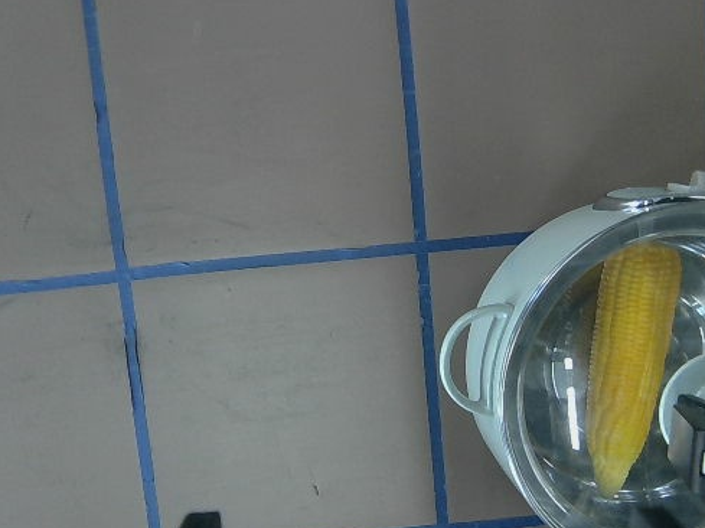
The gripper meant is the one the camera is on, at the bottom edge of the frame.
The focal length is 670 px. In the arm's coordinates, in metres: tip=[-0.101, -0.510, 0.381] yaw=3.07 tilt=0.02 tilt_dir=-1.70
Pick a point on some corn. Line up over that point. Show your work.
Corn: pixel (642, 279)
Going straight down, the gripper lands at: (384, 313)
Error right in the image ≈ 0.171 m
Error up in the image ≈ 0.034 m
Image right, in the arm's axes = (cos(yaw), sin(yaw)) = (cos(3.07), sin(3.07)) = (-0.997, 0.072)
Image up, in the arm's axes = (-sin(yaw), cos(yaw)) = (-0.072, -0.997)
Move = error right · image right + error up · image up = 0.171 · (-0.997, 0.072) + 0.034 · (-0.072, -0.997) = (-0.173, -0.022) m
New position = tip + move = (-0.101, -0.510) + (-0.173, -0.022) = (-0.274, -0.532) m
Length of the move = √((-0.173)² + (-0.022)²) = 0.174 m
Lined up to begin with (within 0.02 m)? 0.174 ≥ 0.02, so no
